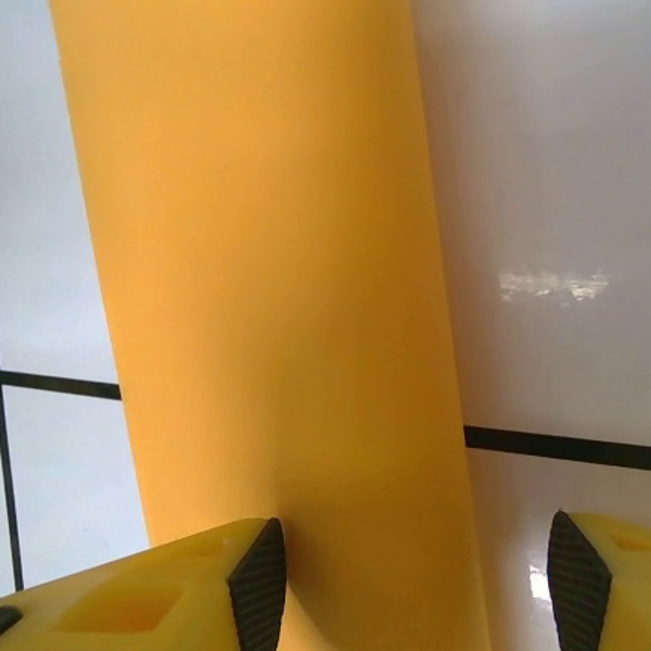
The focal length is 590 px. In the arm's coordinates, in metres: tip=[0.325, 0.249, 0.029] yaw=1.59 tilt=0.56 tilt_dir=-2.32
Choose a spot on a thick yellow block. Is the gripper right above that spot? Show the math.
Thick yellow block: pixel (339, 412)
Spot straight below the gripper: (417, 546)
Gap right in the picture ≈ -0.009 m
Gap up in the picture ≈ 0.022 m
Picture right, in the arm's axes = (cos(yaw), sin(yaw)) = (cos(1.59), sin(1.59)) = (-0.019, 1.000)
Picture up, in the arm's axes = (-sin(yaw), cos(yaw)) = (-1.000, -0.019)
Move = gap right * picture right + gap up * picture up = -0.009 * (-0.019, 1.000) + 0.022 * (-1.000, -0.019) = (-0.022, -0.009) m
New position = tip + move = (0.325, 0.249) + (-0.022, -0.009) = (0.303, 0.240) m
Length of the move = sqrt((-0.022)^2 + (-0.009)^2) = 0.024 m
Lined up (within 0.02 m)? 0.024 >= 0.02, so no
